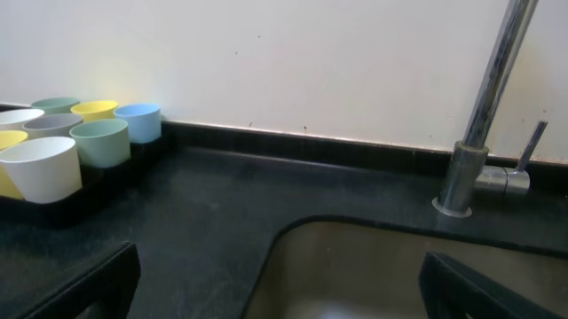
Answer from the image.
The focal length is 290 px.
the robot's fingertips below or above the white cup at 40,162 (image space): below
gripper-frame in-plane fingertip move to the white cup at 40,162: left: 28.5 cm / down: 8.5 cm
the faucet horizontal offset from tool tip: right: 22.3 cm
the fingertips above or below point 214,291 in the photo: above
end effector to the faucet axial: 23.7 cm
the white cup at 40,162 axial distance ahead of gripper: 21.6 cm
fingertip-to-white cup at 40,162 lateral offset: left: 28.5 cm
